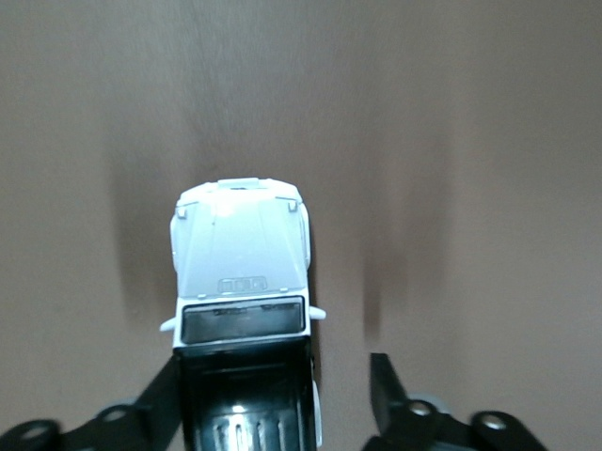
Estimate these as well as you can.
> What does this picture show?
A white toy vehicle with a black open interior sits on a plain brownish-grey surface between the two black fingers of a gripper.
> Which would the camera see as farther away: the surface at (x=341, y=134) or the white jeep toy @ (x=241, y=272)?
surface at (x=341, y=134)
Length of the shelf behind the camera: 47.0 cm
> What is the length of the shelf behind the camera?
The shelf is 47.0 cm long.
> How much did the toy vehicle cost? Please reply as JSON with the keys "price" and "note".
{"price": null, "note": "The photo doesn't show what the toy cost, so I can't tell."}
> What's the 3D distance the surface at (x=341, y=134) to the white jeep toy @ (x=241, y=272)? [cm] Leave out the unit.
7.3
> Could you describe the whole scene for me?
A toy vehicle with a white hood and a dark, open interior rests on a smooth brownish-grey surface, partly cut off by the bottom edge of the photo. Black gripper fingers with metal screws reach in on either side of it. Soft shadows fall across the otherwise bare surface.
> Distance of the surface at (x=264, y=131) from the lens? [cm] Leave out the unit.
15.5
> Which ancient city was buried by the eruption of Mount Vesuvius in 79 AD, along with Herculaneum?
Pompeii
